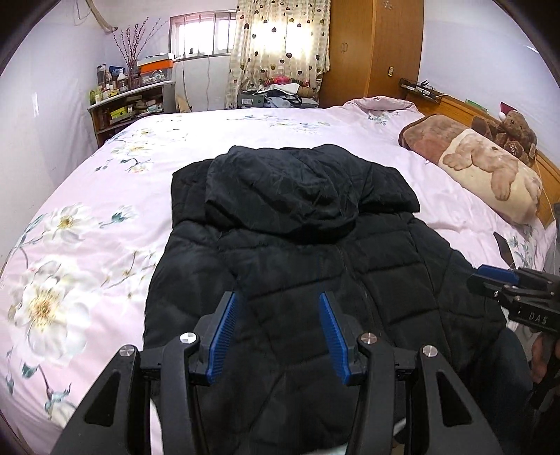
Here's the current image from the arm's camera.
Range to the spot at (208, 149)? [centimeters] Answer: 59.0 cm
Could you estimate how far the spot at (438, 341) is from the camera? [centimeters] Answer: 19.2 cm
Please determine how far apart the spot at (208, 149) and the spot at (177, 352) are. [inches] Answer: 25.0 in
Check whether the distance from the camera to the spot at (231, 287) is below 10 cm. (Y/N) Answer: N
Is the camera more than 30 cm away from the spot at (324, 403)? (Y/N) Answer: N
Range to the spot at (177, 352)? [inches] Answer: 2.5 in
